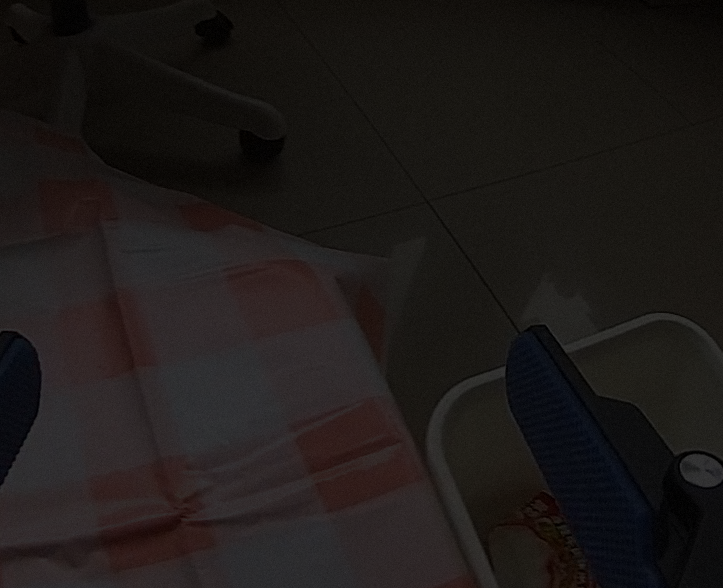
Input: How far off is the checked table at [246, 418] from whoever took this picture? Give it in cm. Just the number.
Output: 34.6
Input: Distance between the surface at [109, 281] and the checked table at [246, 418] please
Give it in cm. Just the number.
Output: 12.6
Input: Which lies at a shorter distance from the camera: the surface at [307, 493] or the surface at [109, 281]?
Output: surface at [307, 493]
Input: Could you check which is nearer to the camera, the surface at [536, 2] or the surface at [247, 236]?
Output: surface at [247, 236]
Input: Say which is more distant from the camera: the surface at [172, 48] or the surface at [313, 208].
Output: surface at [172, 48]
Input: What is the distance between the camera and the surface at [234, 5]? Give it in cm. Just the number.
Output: 111.4
